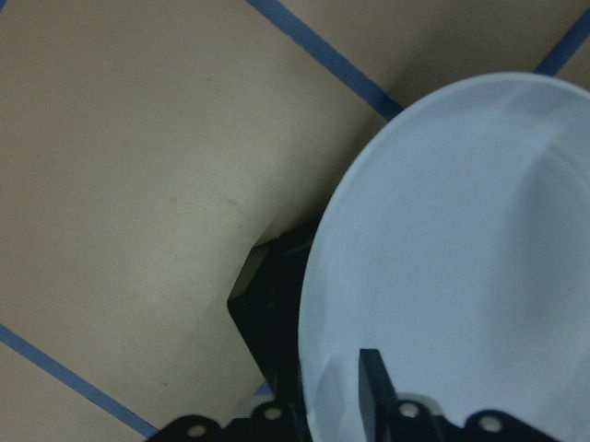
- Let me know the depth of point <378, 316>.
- Looks like 18.6 centimetres.
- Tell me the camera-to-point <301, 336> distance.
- Roughly 16.0 centimetres.
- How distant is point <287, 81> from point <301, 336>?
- Roughly 12.4 centimetres in a straight line.
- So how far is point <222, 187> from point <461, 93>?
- 12.4 centimetres or so.
